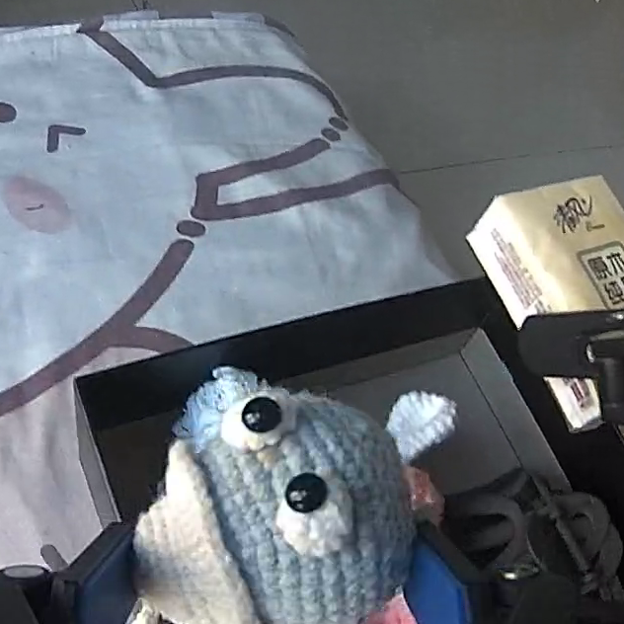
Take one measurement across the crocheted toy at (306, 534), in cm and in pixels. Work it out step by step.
Physical size ≈ 4.7 cm
Endpoints: (153, 503), (409, 555)
Size in the image = √((409 - 153)² + (555 - 503)²) = 261 px
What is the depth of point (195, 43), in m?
0.45
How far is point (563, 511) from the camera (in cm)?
27.5
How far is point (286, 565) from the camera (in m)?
0.12
